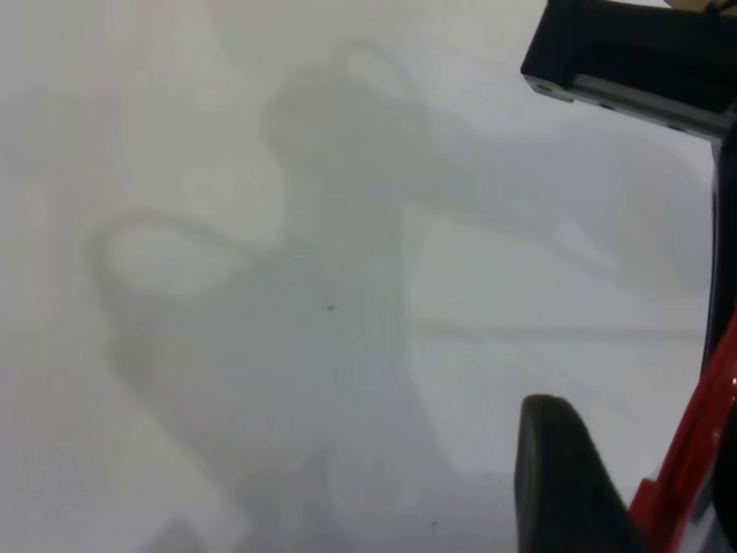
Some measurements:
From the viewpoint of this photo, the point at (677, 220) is 0.490 meters away.
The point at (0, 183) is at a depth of 0.267 meters.
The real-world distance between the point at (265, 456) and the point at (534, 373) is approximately 0.155 meters.
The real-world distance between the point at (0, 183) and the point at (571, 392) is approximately 0.279 meters.
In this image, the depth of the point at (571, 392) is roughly 0.368 meters.
